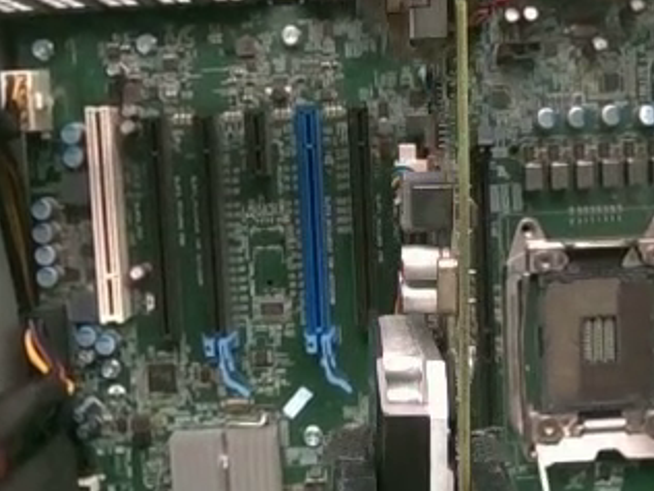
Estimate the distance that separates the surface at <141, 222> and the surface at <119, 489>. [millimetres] My estimate is 113 millimetres.
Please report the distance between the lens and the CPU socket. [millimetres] The camera is 335 millimetres from the CPU socket.
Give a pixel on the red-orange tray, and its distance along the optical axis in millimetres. I don't see a red-orange tray.
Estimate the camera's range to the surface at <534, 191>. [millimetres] Its depth is about 329 millimetres.
